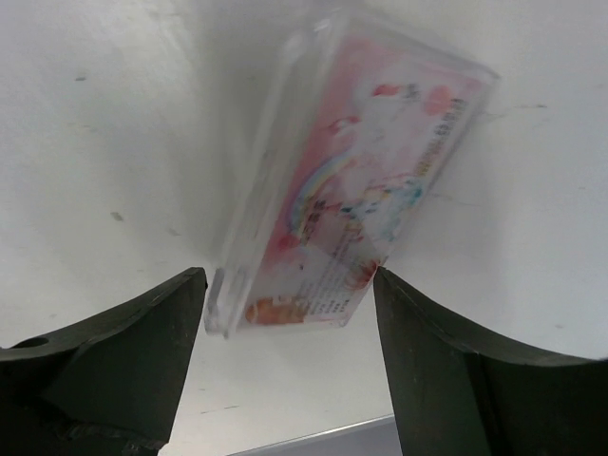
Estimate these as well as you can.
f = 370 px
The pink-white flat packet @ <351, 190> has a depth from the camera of 137 millimeters.
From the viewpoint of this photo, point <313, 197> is 139 millimeters away.
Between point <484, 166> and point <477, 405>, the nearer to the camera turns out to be point <477, 405>.
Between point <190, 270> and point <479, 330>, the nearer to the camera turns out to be point <479, 330>.
